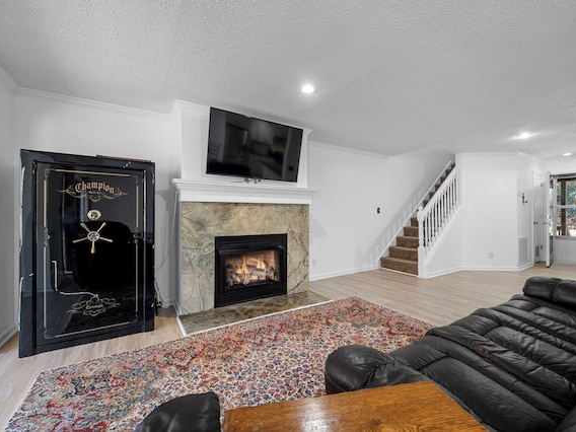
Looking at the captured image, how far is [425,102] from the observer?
301cm

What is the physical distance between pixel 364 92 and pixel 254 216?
1.94 meters

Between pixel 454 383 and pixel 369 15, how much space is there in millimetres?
2082

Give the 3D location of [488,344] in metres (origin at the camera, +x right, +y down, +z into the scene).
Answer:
(1.13, 0.72, 1.48)

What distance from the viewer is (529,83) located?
2.57m

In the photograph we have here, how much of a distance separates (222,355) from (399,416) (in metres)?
1.89

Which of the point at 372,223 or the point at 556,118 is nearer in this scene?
the point at 556,118

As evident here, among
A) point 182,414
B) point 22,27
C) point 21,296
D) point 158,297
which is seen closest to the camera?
point 182,414

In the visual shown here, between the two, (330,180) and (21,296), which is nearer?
(21,296)

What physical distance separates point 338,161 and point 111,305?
397 centimetres

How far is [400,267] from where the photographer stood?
507cm

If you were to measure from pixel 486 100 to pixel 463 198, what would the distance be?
3.02m

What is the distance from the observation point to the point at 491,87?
2.65 metres

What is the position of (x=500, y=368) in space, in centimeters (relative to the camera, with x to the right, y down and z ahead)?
(105, 75, 129)

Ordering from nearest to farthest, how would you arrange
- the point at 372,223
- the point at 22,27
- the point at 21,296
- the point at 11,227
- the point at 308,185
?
the point at 22,27 < the point at 21,296 < the point at 11,227 < the point at 308,185 < the point at 372,223

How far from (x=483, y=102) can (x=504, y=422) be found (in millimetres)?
3266

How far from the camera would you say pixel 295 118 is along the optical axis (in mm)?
3443

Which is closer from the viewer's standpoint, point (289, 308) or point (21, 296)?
point (21, 296)

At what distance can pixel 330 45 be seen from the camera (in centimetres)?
197

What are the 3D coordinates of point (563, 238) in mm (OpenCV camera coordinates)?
(6488, 536, 6182)

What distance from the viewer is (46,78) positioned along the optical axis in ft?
8.09

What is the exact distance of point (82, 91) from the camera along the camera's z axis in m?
2.72

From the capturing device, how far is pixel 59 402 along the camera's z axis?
1655mm
